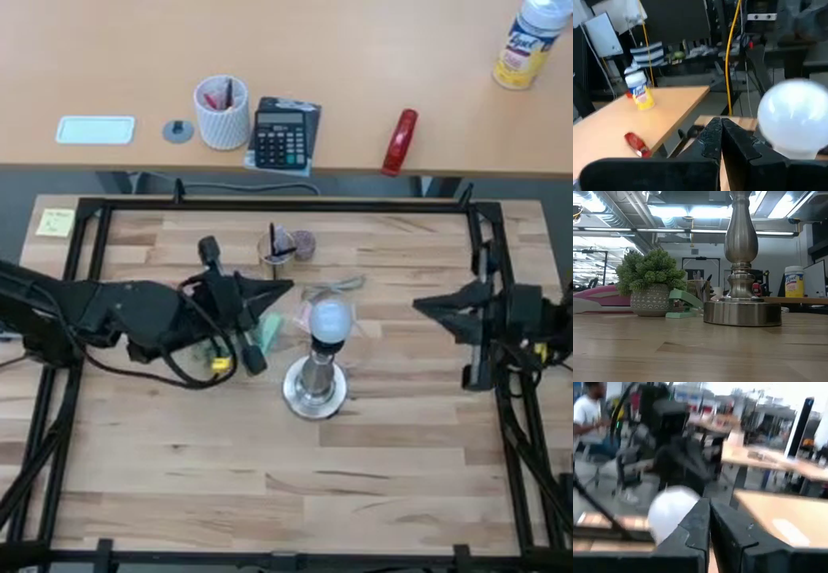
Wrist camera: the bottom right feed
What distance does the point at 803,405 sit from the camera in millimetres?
2629

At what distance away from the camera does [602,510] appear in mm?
673

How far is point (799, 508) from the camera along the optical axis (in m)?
1.212

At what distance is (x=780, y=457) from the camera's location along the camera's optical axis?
9.463ft

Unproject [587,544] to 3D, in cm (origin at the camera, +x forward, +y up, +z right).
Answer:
(67.9, -23.2, -39.1)

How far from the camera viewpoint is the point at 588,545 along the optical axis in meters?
0.678

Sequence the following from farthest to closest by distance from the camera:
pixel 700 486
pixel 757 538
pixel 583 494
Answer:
pixel 583 494
pixel 700 486
pixel 757 538

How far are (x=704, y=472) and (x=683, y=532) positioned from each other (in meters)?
0.210

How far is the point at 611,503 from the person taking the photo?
2230 mm

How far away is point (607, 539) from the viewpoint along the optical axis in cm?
71.7

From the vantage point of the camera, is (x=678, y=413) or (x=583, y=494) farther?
(x=583, y=494)

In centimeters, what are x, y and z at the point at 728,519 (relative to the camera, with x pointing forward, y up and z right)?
(7.7, -1.6, 1.0)

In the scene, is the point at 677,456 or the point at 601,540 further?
the point at 601,540

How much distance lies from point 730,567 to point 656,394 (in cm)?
31.3

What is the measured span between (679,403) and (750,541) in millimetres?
288

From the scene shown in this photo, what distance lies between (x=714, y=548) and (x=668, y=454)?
0.217 m

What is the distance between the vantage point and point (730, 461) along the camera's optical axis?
196.3cm

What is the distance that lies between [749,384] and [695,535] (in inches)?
210.96

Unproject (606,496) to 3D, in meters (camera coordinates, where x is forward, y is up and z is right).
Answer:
(2.357, -0.229, -1.124)

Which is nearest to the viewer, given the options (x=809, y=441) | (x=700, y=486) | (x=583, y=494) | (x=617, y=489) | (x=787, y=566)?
(x=787, y=566)

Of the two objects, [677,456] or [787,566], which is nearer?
[787,566]

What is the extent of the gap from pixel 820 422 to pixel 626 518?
3780mm

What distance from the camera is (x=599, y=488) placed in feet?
8.251
